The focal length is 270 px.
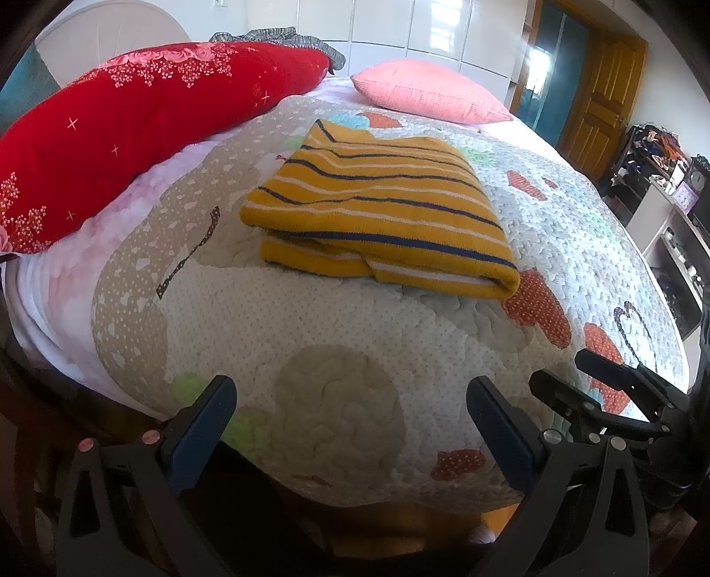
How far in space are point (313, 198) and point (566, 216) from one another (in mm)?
428

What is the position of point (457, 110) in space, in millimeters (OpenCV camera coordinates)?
(263, -470, 537)

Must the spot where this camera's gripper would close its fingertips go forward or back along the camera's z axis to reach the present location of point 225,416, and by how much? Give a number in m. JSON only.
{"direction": "back", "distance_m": 0.035}

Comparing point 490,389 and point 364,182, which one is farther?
point 364,182

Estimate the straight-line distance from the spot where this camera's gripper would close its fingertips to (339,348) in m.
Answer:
0.048

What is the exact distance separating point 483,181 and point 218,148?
1.393 feet

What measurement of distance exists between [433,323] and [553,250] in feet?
0.744

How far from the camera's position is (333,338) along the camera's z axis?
0.181m

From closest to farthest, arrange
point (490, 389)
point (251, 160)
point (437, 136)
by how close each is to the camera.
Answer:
point (490, 389) → point (251, 160) → point (437, 136)

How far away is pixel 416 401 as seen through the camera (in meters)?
0.165

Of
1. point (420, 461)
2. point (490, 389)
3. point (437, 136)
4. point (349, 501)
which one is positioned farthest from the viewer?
point (437, 136)

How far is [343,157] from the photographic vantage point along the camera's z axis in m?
0.241

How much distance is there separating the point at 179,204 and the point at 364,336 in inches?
10.42

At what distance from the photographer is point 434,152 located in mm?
260

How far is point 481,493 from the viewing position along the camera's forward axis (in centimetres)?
18.1

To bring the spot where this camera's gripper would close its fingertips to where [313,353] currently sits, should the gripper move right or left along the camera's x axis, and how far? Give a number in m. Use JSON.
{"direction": "left", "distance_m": 0.026}

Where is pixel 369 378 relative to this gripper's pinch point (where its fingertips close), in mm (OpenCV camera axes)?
(11, 18, 40)

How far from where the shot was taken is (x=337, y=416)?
0.163m

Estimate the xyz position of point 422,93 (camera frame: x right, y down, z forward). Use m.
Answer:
(0.170, -0.495, 0.516)

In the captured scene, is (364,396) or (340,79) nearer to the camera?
(364,396)

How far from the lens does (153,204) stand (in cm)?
26.7

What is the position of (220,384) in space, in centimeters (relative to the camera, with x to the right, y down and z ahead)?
(-5.4, 3.5, 9.7)

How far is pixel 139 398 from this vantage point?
0.707ft

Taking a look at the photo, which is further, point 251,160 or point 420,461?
point 251,160

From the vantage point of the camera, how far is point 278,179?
20.4 cm

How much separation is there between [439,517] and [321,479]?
1.828 feet

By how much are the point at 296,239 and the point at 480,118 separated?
657 millimetres
